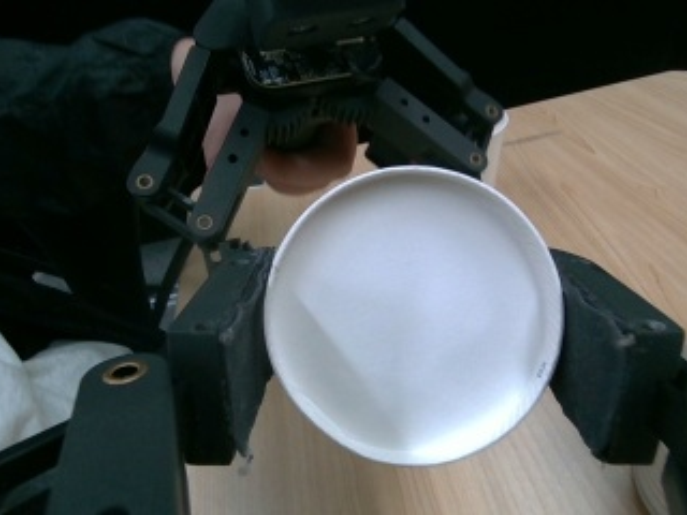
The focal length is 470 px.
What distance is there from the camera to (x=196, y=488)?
0.873ft

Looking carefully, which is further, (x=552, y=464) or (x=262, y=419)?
(x=262, y=419)

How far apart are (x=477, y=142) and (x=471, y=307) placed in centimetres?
10.7

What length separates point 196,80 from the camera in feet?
0.51

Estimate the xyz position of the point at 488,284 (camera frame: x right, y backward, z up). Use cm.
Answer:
(2.8, -9.0, -0.5)

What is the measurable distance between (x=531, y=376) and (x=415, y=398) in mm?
22

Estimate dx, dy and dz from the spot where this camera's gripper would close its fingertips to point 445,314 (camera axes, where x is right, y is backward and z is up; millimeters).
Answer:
(6, 21, -5)

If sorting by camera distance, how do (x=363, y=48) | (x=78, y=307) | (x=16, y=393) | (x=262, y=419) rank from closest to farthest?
(x=363, y=48) < (x=16, y=393) < (x=262, y=419) < (x=78, y=307)

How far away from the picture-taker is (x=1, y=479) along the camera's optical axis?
0.221 ft

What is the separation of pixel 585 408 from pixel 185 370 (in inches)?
2.64

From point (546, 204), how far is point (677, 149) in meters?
0.15

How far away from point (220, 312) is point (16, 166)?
0.997ft

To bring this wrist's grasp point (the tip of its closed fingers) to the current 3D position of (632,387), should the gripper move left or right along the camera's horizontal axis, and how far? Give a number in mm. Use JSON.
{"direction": "right", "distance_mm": 31}

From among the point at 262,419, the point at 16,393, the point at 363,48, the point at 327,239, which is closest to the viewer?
the point at 327,239

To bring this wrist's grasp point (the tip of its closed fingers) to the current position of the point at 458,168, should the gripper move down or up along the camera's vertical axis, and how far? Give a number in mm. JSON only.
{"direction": "up", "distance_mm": 39}

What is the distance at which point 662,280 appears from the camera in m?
0.31

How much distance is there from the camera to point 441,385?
0.296 feet

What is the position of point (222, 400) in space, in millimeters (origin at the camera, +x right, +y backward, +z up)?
(-18, -72, -22)

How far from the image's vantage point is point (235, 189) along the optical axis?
15.1 centimetres

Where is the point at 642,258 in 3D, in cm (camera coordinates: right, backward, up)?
(21.9, -33.0, -0.1)

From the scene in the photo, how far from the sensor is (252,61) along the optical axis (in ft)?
0.53

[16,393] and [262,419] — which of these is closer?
[16,393]

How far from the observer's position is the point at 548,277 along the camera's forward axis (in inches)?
3.37

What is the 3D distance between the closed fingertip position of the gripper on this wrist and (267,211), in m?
0.37

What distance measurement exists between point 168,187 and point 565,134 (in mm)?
445

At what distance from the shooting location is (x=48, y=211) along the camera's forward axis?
33.4 cm

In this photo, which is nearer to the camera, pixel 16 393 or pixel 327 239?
pixel 327 239
